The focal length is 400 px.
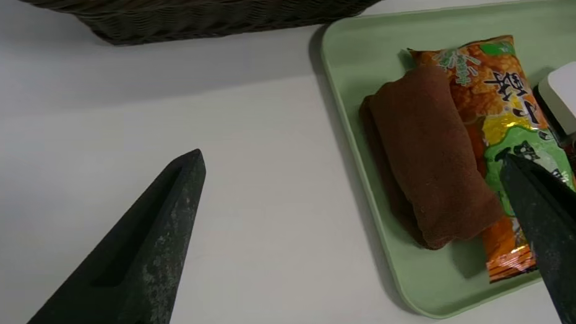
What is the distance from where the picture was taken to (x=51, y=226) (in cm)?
28.0

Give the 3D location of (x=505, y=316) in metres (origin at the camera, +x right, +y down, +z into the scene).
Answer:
(0.180, 0.128, 0.309)

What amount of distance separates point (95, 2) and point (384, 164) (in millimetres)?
231

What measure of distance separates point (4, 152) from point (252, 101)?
7.01 inches

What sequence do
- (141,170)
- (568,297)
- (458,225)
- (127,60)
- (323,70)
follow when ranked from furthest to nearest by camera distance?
(323,70), (127,60), (141,170), (458,225), (568,297)

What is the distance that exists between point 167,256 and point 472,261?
0.969ft

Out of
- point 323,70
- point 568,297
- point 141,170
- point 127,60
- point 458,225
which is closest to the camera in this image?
point 568,297

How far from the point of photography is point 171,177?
110 mm

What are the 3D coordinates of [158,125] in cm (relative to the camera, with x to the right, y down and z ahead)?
(-9.8, -2.8, 31.5)

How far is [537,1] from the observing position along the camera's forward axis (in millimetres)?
419

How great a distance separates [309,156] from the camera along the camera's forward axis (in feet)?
1.073

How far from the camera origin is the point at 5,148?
0.958 ft

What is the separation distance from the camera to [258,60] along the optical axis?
348mm

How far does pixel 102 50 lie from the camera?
0.327 m

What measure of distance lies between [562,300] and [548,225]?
0.018 metres

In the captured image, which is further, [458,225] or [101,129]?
[101,129]

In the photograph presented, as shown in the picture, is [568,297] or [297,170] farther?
[297,170]

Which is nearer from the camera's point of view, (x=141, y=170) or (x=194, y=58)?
(x=141, y=170)

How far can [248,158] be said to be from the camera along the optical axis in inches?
12.53

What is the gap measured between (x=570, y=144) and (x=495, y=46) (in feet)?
0.344

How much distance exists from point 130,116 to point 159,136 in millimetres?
27

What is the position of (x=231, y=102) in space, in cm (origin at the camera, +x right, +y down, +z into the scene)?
(-4.5, -4.8, 33.1)

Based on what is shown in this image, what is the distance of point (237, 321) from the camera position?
0.278 metres
